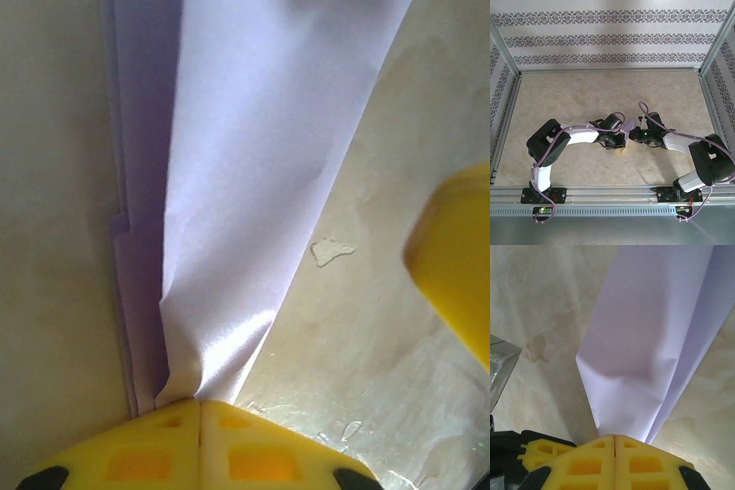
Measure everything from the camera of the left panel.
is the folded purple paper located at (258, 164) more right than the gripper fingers yes
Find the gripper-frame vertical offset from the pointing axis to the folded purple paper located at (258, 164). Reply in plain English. In the gripper frame, the vertical correction needed to align with the folded purple paper located at (258, 164) is 54 millimetres up.
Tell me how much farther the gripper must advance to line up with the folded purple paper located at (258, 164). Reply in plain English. Along the tool axis, the folded purple paper located at (258, 164) sits beyond the tool tip by 12 millimetres.
